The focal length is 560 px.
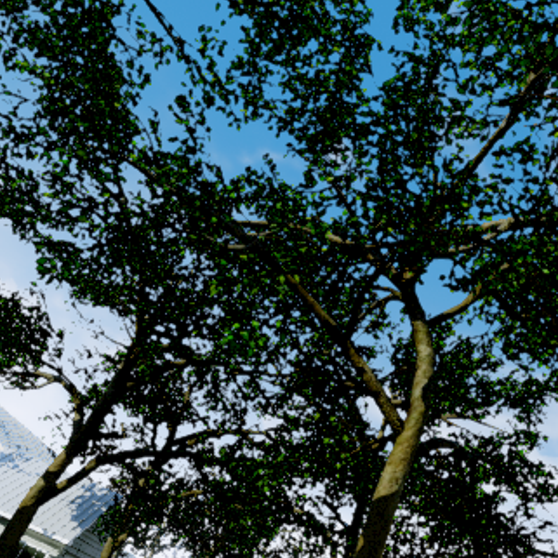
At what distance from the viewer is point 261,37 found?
49.3 feet

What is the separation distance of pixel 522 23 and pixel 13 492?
30077 millimetres

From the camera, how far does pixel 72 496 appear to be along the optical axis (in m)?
29.4

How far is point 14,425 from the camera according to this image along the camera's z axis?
3960 centimetres

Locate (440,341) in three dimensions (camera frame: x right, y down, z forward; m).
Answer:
(7.46, 3.02, 25.06)

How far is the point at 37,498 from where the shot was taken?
16678 millimetres

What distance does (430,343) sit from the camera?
14760 mm

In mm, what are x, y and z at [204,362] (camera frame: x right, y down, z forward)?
(-2894, 3436, 21779)

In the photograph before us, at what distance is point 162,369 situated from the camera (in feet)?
66.8

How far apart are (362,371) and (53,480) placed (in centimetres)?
1050

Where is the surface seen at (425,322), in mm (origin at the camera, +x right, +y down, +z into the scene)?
(4059, 1296, 15151)

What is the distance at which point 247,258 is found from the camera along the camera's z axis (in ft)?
52.6

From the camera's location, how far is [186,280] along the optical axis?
15556 millimetres

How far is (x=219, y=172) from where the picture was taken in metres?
13.1

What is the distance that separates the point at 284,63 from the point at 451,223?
7.45m

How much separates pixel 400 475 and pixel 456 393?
8748 mm
